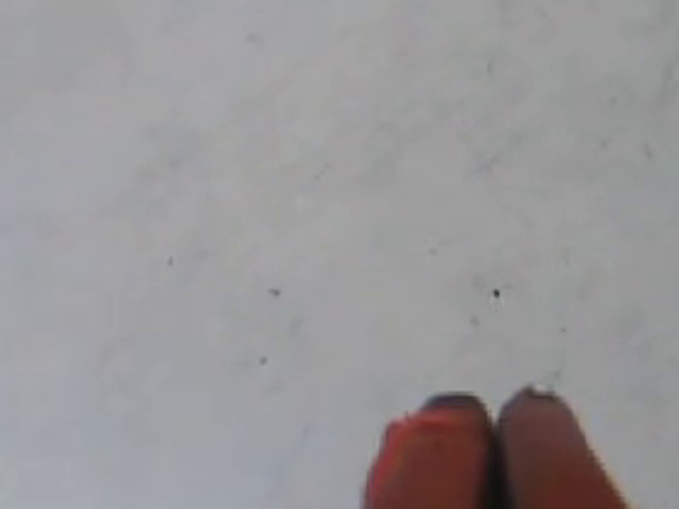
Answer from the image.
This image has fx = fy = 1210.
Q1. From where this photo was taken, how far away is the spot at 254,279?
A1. 26.4 centimetres

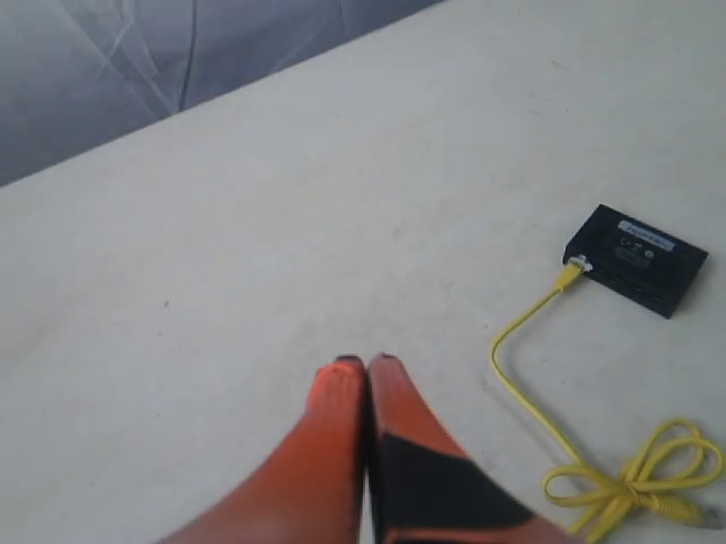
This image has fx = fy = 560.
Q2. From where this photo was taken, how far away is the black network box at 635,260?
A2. 40.5 centimetres

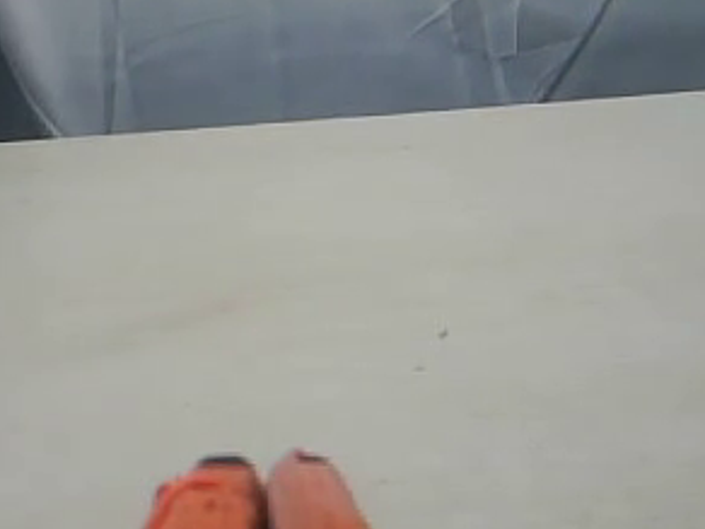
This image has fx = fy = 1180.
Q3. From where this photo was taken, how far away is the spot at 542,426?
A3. 44.3 centimetres

